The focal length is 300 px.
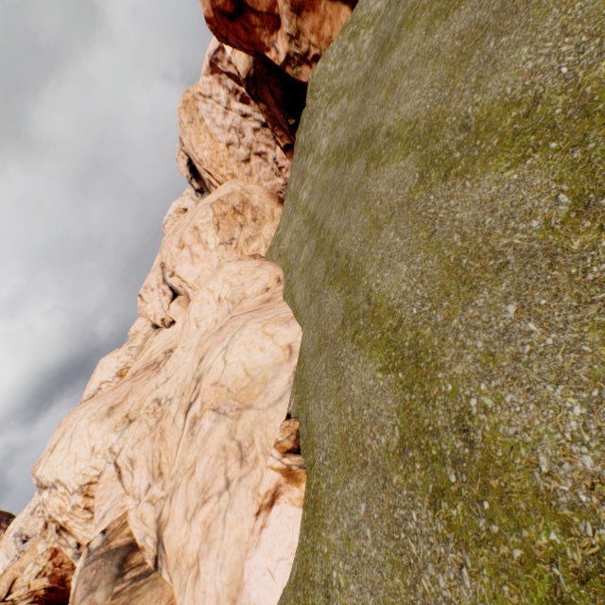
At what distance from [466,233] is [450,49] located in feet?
14.8

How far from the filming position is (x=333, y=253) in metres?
8.89

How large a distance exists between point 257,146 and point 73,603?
58284 mm

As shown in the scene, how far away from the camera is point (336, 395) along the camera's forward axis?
5.61 metres

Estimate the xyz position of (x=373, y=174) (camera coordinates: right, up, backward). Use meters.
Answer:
(1.76, 3.16, -7.46)

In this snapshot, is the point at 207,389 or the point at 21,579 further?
the point at 21,579

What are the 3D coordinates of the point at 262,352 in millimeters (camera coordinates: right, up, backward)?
(-1378, -1702, -10375)

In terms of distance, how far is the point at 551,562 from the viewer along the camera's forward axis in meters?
2.08

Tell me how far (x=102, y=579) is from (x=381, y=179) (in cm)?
1621

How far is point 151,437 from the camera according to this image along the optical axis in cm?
1255

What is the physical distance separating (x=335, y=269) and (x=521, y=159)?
504 cm

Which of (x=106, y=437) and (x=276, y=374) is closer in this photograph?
(x=276, y=374)

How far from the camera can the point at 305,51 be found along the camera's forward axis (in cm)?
1961

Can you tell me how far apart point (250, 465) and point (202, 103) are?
65632 millimetres

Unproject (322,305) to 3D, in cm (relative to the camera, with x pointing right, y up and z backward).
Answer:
(56, -9, -830)

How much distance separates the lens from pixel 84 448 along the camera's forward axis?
2197 cm

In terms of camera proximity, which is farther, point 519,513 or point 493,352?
point 493,352

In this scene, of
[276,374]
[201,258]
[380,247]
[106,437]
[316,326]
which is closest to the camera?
[380,247]

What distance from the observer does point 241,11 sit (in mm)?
21516

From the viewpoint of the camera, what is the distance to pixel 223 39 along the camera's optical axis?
24359mm

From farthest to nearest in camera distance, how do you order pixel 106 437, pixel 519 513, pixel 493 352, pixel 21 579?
pixel 21 579, pixel 106 437, pixel 493 352, pixel 519 513

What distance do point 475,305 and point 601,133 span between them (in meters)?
1.87

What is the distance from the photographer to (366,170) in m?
8.01
